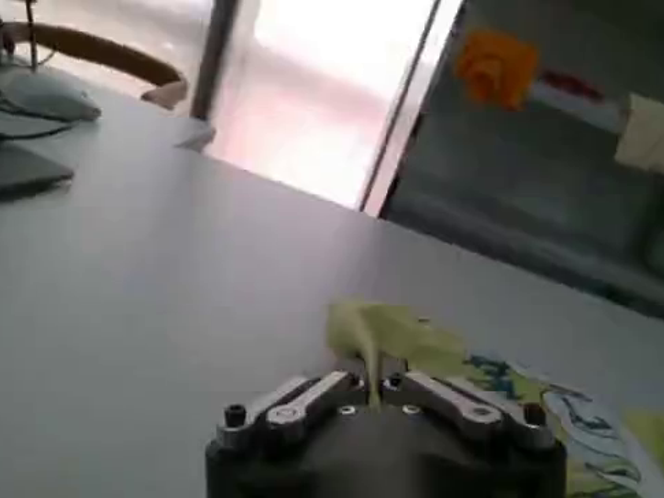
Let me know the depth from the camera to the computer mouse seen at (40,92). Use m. Maybe 0.544 metres.
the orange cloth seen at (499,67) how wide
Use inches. About 7.3 inches.
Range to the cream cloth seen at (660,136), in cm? It's 110.8 centimetres away.
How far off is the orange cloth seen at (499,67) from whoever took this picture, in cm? The camera is 105.1 centimetres from the orange cloth seen at (499,67).
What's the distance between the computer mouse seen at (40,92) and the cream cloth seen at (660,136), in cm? Straight line: 128.6 centimetres.
